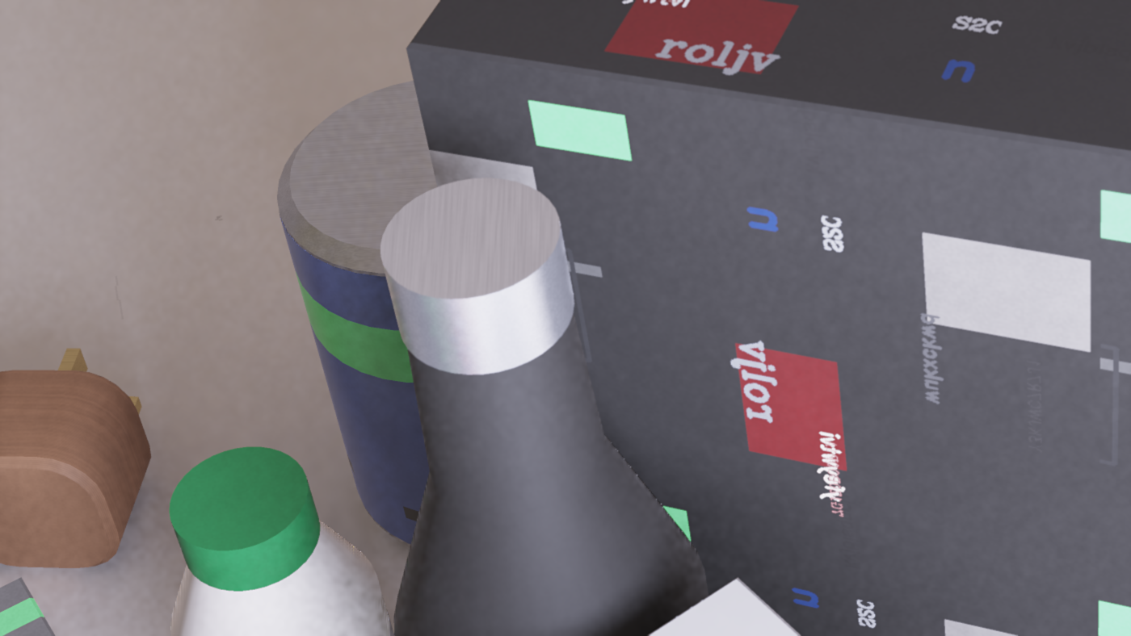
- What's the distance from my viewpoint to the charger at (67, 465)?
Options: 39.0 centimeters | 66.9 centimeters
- 66.9 centimeters
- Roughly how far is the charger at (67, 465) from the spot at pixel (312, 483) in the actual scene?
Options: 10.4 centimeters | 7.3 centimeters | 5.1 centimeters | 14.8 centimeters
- 7.3 centimeters
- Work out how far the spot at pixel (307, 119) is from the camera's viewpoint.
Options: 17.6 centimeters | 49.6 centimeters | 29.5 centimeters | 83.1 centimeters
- 83.1 centimeters
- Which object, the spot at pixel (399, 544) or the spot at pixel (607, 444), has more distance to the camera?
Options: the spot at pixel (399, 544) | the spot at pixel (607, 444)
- the spot at pixel (399, 544)
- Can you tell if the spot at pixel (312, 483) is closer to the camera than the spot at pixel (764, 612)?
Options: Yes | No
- No
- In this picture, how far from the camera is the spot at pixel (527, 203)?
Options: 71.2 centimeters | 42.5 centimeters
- 42.5 centimeters
